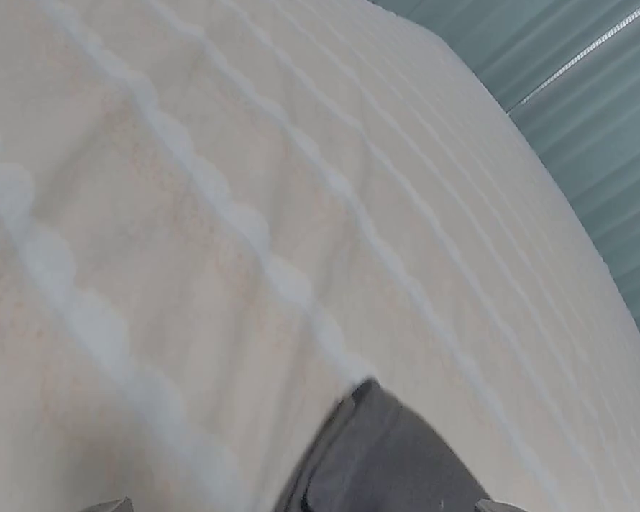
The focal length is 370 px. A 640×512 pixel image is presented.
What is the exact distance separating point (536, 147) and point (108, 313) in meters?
1.576

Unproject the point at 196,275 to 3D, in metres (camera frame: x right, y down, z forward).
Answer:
(-0.046, 0.007, 0.134)

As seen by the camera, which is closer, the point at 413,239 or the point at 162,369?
the point at 162,369

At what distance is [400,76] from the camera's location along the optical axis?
1.518 feet

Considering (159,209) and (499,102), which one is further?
(499,102)

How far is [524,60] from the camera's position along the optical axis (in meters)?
1.237

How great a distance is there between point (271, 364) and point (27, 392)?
82 mm

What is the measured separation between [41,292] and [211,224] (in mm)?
71

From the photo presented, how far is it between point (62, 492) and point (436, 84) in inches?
26.66

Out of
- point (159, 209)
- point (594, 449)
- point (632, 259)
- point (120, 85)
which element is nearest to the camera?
point (159, 209)

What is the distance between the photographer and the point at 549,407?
0.261 meters

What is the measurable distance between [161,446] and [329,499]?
0.054 m

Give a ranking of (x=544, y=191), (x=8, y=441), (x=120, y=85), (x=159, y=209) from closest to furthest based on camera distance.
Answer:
(x=8, y=441) < (x=159, y=209) < (x=120, y=85) < (x=544, y=191)

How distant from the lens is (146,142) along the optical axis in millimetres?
153

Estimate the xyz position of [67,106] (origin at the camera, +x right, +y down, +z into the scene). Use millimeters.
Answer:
(-104, -67, 136)

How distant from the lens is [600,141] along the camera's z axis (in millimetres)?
1191

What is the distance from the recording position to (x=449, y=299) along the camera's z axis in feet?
0.776

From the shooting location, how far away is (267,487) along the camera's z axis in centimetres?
10.5

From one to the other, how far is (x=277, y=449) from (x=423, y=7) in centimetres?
168.7

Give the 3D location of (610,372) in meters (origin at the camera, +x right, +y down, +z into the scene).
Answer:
(0.446, 0.157, 0.463)

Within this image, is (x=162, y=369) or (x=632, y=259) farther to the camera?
(x=632, y=259)

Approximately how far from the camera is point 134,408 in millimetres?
95

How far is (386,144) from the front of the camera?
301 millimetres
